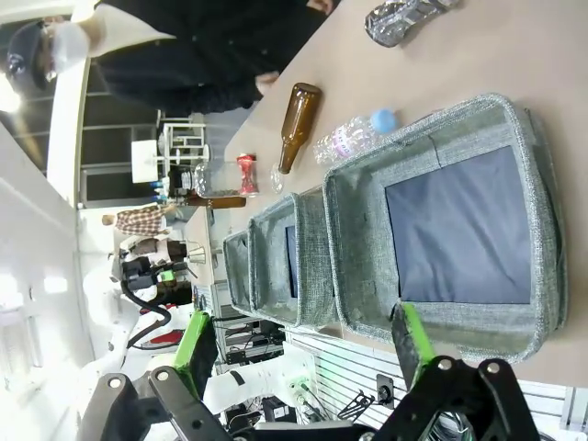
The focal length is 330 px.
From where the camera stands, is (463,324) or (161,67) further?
(161,67)

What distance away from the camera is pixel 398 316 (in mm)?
132

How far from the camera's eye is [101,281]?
819 millimetres

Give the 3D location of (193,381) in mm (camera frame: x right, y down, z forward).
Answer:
(-35, 54, 103)

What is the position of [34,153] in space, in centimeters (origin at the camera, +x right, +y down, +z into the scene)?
(-379.2, -105.9, 371.1)

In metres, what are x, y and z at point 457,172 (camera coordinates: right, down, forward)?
(0.182, -0.061, 0.338)

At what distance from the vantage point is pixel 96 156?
476.8cm

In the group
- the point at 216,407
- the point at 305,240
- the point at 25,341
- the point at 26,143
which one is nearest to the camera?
the point at 305,240

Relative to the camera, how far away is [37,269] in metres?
2.919

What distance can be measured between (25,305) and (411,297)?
350.0 centimetres

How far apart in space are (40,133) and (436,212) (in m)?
5.346

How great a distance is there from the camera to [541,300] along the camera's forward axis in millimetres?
199

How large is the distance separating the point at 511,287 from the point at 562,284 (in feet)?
0.196

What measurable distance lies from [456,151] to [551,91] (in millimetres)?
132

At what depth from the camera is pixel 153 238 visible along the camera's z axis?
5.343m

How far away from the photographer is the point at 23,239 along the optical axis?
2658 millimetres

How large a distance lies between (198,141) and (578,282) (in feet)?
16.113

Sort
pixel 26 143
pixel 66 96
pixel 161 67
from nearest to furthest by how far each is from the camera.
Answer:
1. pixel 161 67
2. pixel 26 143
3. pixel 66 96

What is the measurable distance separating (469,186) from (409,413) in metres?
0.313

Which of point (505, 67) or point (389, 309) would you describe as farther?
point (389, 309)

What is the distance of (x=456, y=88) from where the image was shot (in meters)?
0.331

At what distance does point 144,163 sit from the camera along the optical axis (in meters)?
4.784

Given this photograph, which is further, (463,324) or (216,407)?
(216,407)
